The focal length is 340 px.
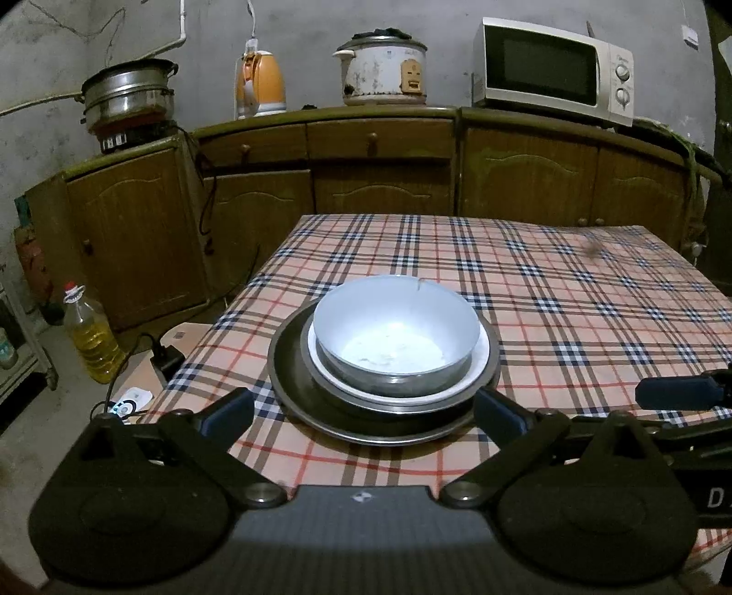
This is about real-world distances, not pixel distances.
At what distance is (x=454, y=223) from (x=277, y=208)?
51.5 centimetres

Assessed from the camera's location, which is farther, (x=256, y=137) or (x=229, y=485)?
(x=256, y=137)

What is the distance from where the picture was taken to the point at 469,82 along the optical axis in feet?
3.35

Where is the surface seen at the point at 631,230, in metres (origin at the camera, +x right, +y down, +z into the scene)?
(0.694, -0.212, 0.675)

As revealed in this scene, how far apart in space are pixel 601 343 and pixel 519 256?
24.0 cm

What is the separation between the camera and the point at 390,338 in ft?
1.02

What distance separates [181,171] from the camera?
87.5 cm

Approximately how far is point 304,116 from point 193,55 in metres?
0.97

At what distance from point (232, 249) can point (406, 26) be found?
41.57 inches

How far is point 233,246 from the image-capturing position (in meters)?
1.03

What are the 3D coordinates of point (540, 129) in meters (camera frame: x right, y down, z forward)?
(0.436, -0.454, 0.680)

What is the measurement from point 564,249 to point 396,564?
65.9cm

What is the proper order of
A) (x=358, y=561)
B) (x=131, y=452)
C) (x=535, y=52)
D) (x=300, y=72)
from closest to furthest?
(x=358, y=561), (x=131, y=452), (x=535, y=52), (x=300, y=72)

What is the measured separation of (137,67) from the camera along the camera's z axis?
25.84 inches

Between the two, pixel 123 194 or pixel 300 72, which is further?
pixel 300 72

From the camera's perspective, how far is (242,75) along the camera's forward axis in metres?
0.78

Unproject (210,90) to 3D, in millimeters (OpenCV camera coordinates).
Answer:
(-699, -996, 1186)

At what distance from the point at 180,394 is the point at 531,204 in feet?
2.84

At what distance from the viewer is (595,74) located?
0.60 m

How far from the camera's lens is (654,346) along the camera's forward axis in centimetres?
31.9

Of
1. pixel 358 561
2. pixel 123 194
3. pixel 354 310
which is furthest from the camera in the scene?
pixel 123 194

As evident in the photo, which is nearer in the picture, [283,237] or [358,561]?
[358,561]

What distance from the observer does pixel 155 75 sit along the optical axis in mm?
733
